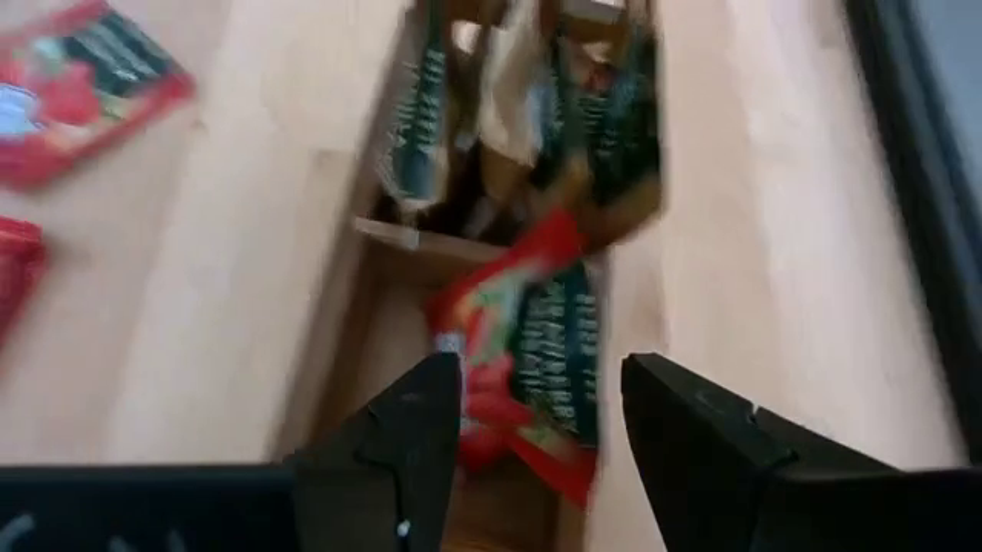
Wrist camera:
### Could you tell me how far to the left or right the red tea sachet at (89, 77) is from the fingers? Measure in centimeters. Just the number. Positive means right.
-17

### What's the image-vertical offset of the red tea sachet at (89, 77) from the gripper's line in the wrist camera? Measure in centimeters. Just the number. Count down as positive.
-6

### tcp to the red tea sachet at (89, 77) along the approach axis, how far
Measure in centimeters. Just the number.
11

